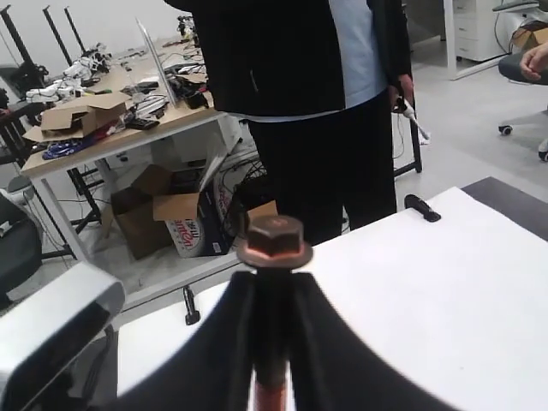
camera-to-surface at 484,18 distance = 3.02 m
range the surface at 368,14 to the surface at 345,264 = 0.53 m
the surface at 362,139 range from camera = 1.01 m
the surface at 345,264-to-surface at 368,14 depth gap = 0.24 m
